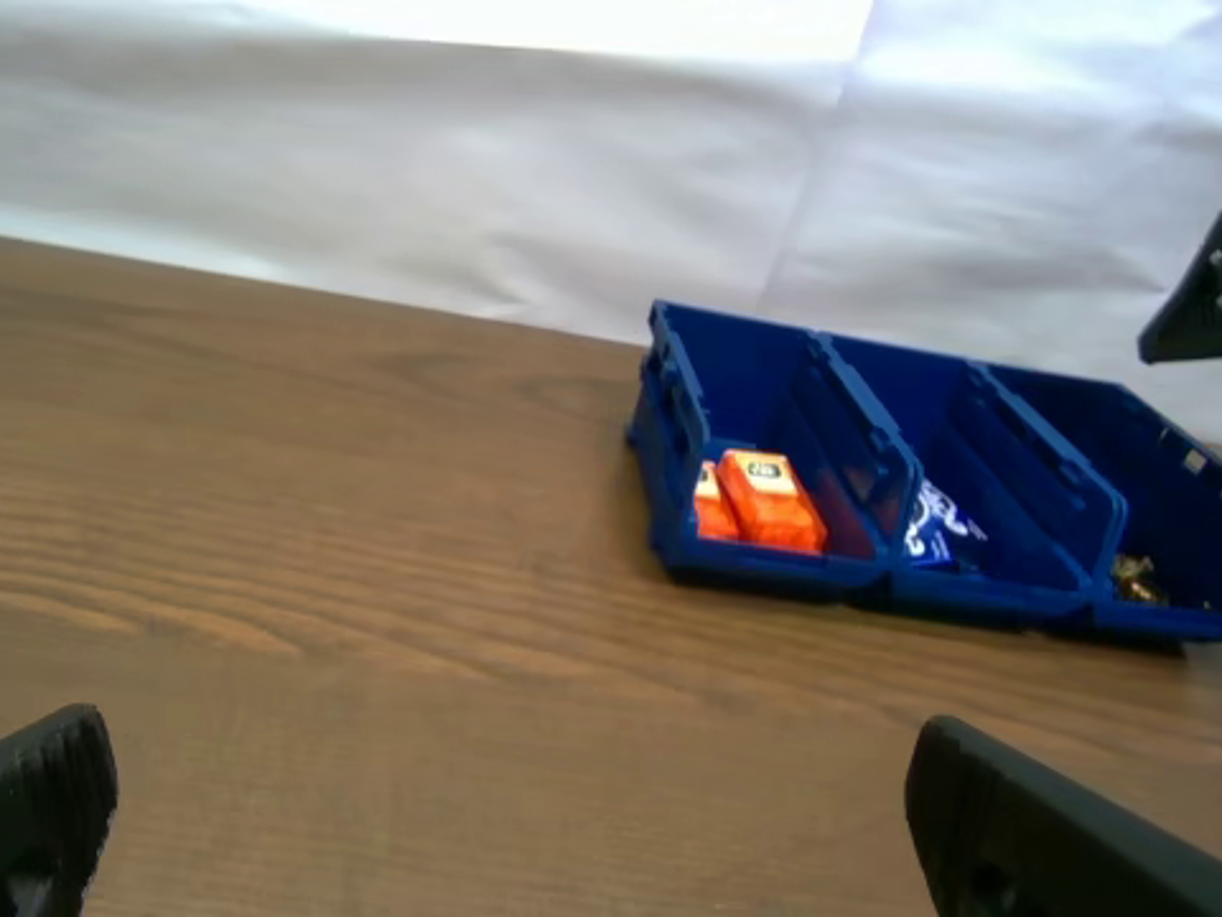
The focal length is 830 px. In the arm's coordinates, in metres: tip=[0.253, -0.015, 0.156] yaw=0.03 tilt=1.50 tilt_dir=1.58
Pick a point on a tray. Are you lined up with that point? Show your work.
Tray: pixel (660, 436)
Spot straight below the gripper: below the image
Gap right in the image ≈ 0.089 m
Gap up in the image ≈ 0.307 m
Image right, in the arm's axes = (cos(yaw), sin(yaw)) = (cos(0.03), sin(0.03)) = (1.000, 0.030)
Image up, in the arm's axes = (-sin(yaw), cos(yaw)) = (-0.030, 1.000)
Move = gap right * image right + gap up * image up = 0.089 * (1.000, 0.030) + 0.307 * (-0.030, 1.000) = (0.080, 0.310) m
Goal = tip + move = (0.253, -0.015) + (0.080, 0.310) = (0.333, 0.295) m
Distance to move = sqrt(0.080^2 + 0.310^2) = 0.320 m
Lined up (within 0.02 m)? 0.320 >= 0.02, so no
